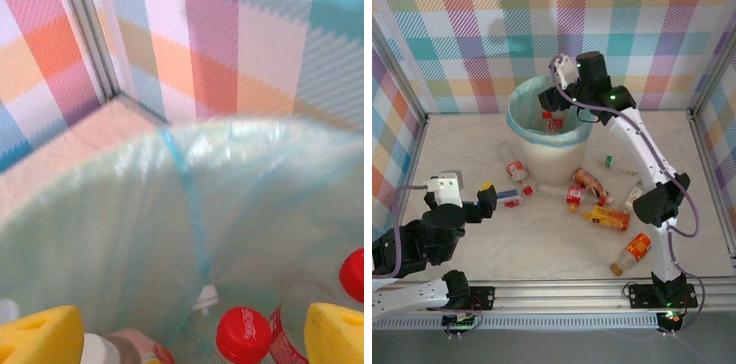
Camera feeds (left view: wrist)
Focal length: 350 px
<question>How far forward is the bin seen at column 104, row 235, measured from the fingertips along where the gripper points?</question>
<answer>116 mm.</answer>
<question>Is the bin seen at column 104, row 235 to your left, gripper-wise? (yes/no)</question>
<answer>Yes.</answer>
